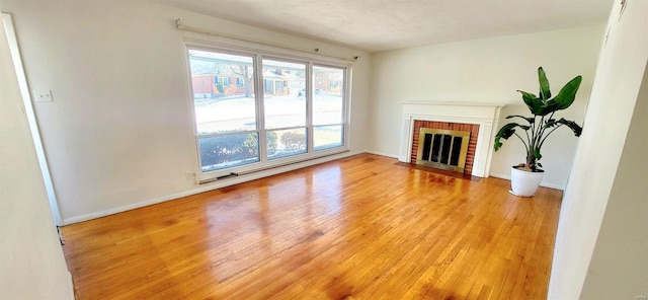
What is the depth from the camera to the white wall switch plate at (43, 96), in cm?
243.3
